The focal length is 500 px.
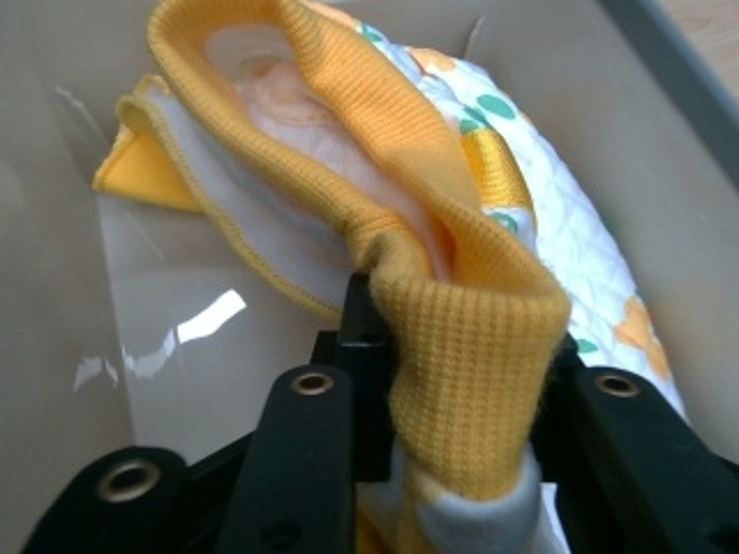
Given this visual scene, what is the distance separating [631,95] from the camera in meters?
0.154

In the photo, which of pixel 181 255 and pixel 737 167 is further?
pixel 181 255

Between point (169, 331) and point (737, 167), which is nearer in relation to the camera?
point (737, 167)

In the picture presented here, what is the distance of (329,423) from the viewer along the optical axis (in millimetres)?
64

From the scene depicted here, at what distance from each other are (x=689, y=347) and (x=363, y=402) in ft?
0.421

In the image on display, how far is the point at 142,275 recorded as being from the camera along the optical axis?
18.7 centimetres

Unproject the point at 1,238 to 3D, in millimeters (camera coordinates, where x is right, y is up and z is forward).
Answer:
(-92, 9, 127)

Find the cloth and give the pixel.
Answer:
(451,231)

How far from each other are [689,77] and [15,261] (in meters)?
0.187

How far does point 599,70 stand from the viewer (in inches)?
6.46

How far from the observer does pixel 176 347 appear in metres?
0.178

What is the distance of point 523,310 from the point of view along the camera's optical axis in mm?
68

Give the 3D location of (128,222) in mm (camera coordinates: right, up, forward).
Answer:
(-92, 21, 195)

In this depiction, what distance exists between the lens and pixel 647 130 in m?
0.152

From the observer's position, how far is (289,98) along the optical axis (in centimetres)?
11.5

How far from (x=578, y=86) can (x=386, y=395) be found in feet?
0.482

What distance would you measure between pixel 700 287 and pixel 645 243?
0.075 ft

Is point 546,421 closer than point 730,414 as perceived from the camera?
Yes
